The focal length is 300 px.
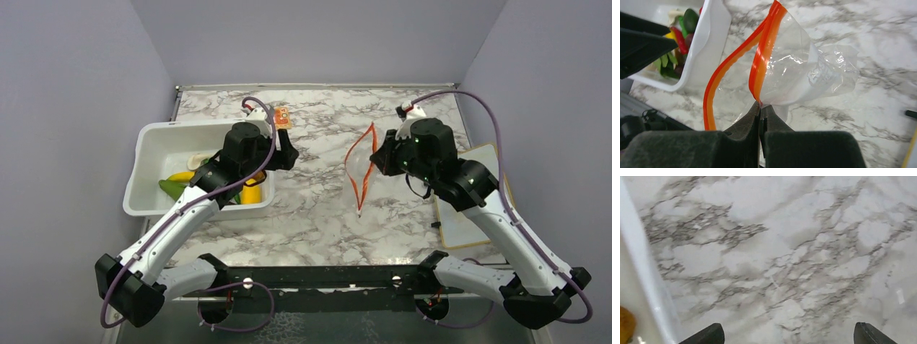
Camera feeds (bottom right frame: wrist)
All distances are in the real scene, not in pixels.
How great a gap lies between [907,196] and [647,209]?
40.7cm

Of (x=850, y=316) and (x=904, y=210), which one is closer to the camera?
(x=850, y=316)

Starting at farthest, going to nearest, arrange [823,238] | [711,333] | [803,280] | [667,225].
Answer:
[823,238], [803,280], [667,225], [711,333]

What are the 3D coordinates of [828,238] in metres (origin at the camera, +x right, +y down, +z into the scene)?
(0.089, -0.030, 0.444)

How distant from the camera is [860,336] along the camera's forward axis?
12.9cm

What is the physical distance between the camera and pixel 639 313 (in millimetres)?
344

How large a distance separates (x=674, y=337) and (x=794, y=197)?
292 millimetres

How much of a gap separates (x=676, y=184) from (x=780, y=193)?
139 millimetres

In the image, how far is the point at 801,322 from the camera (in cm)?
39.6

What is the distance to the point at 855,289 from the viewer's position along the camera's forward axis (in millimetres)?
432

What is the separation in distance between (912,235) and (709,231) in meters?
0.327

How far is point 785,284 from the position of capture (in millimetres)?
406

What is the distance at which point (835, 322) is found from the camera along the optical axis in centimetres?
40.8

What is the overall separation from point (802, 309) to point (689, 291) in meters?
0.145

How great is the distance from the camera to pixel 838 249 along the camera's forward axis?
443mm

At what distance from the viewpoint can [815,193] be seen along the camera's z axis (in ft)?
1.511

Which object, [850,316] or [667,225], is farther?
[850,316]

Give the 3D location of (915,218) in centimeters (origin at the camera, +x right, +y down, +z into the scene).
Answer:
(25.3, -7.2, 50.2)

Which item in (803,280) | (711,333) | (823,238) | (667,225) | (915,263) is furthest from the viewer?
(915,263)

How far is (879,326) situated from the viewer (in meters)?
0.424

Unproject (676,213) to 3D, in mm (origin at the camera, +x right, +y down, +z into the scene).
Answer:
(-112, -57, 397)

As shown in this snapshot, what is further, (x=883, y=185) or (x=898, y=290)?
(x=883, y=185)

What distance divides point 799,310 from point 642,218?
0.735 feet
